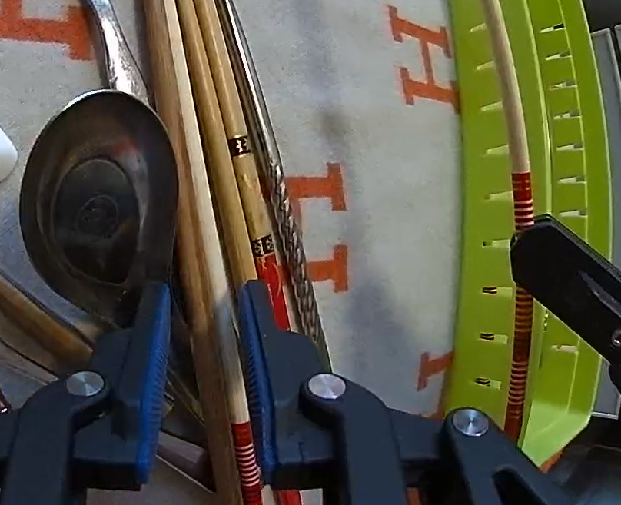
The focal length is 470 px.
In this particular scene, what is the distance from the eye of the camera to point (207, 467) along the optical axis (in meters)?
0.137

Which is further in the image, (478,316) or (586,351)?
(586,351)

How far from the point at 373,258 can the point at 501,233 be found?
65 millimetres

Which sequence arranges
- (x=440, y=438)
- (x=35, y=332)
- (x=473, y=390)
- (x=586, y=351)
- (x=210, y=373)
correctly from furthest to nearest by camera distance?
(x=586, y=351), (x=473, y=390), (x=210, y=373), (x=35, y=332), (x=440, y=438)

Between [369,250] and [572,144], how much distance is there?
18.6 centimetres

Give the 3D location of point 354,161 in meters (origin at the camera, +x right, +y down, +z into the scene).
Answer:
(0.017, -0.033, 0.173)

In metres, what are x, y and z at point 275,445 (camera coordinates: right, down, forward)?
(-0.004, 0.032, 0.074)

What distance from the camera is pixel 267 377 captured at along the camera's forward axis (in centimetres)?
8.7

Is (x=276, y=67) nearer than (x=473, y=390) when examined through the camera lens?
Yes

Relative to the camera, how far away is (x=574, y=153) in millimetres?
266

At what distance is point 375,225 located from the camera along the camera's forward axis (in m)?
0.181

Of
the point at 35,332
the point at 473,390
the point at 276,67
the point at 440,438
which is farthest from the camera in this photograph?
the point at 473,390

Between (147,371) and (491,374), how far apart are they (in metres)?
0.165

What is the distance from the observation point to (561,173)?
0.898 ft

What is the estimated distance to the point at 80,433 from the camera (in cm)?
6.7

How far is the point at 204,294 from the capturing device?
12.2 cm

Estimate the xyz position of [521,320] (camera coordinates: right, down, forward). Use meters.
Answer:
(0.063, 0.021, 0.129)

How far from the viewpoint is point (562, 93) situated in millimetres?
270

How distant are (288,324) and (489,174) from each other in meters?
0.118

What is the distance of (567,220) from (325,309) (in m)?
0.195

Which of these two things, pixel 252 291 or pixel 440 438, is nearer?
pixel 440 438

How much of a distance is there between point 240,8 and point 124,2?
40 millimetres

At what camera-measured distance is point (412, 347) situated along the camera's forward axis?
0.199m
